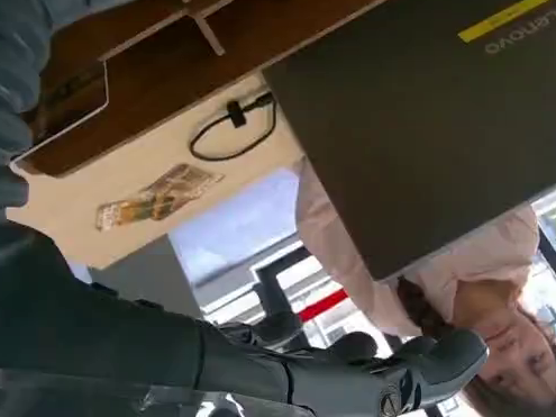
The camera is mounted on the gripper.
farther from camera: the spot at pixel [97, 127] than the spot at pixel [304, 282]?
Nope.
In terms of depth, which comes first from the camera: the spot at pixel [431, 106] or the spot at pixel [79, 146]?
spot at pixel [79, 146]
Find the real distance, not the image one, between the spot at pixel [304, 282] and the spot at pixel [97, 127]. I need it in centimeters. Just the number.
344.7
